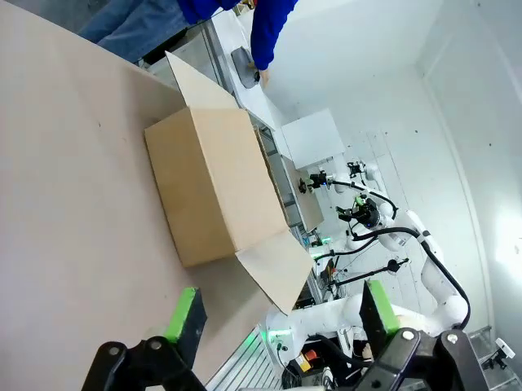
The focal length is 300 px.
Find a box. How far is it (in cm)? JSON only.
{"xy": [222, 207], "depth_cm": 44.4}
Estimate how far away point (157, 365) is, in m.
0.082
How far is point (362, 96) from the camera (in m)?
3.365
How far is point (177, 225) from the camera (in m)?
0.470
